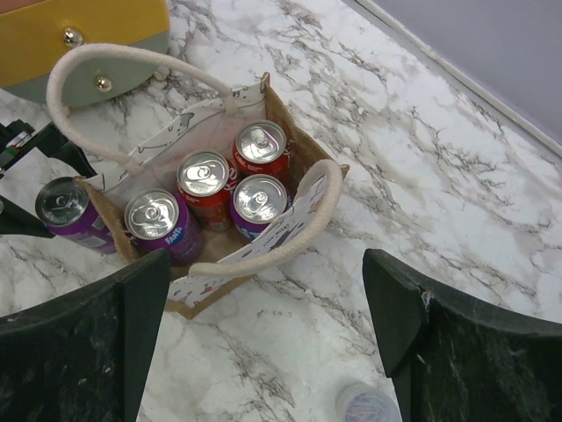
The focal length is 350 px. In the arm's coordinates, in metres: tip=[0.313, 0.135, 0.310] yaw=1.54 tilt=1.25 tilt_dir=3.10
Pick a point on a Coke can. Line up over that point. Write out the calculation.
Coke can: at (207, 178)
Going straight down, the gripper lands at: (270, 314)
Gap right in the image: about -0.064 m
Gap up in the image: about 0.126 m
Image right, in the arm's axes = (cos(yaw), sin(yaw)) = (cos(1.54), sin(1.54)) = (0.031, 1.000)
Image up, in the arm's axes = (-sin(yaw), cos(yaw)) = (-1.000, 0.031)
Move = gap right * image right + gap up * image up = -0.064 * (0.031, 1.000) + 0.126 * (-1.000, 0.031) = (-0.128, -0.060) m
New position = tip + move = (0.313, 0.135) + (-0.128, -0.060) = (0.185, 0.075) m
Length of the move = sqrt((-0.128)^2 + (-0.060)^2) = 0.141 m
Lined up before moving (within 0.02 m)? 0.141 >= 0.02, so no
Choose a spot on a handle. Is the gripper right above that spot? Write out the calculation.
Handle: at (89, 52)
Going straight down, the gripper lands at: (270, 314)
Gap right in the image: about -0.135 m
Gap up in the image: about 0.170 m
Image right, in the arm's axes = (cos(yaw), sin(yaw)) = (cos(1.54), sin(1.54)) = (0.031, 1.000)
Image up, in the arm's axes = (-sin(yaw), cos(yaw)) = (-1.000, 0.031)
Move = gap right * image right + gap up * image up = -0.135 * (0.031, 1.000) + 0.170 * (-1.000, 0.031) = (-0.174, -0.130) m
New position = tip + move = (0.313, 0.135) + (-0.174, -0.130) = (0.139, 0.005) m
Length of the move = sqrt((-0.174)^2 + (-0.130)^2) = 0.217 m
Lined up (within 0.02 m)? 0.217 >= 0.02, so no
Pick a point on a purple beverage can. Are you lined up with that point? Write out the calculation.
Purple beverage can: at (159, 219)
Going straight down, the gripper lands at: (270, 314)
Gap right in the image: about -0.110 m
Gap up in the image: about 0.082 m
Image right, in the arm's axes = (cos(yaw), sin(yaw)) = (cos(1.54), sin(1.54)) = (0.031, 1.000)
Image up, in the arm's axes = (-sin(yaw), cos(yaw)) = (-1.000, 0.031)
Move = gap right * image right + gap up * image up = -0.110 * (0.031, 1.000) + 0.082 * (-1.000, 0.031) = (-0.085, -0.107) m
New position = tip + move = (0.313, 0.135) + (-0.085, -0.107) = (0.228, 0.028) m
Length of the move = sqrt((-0.085)^2 + (-0.107)^2) = 0.137 m
Lined up (within 0.02 m)? 0.137 >= 0.02, so no
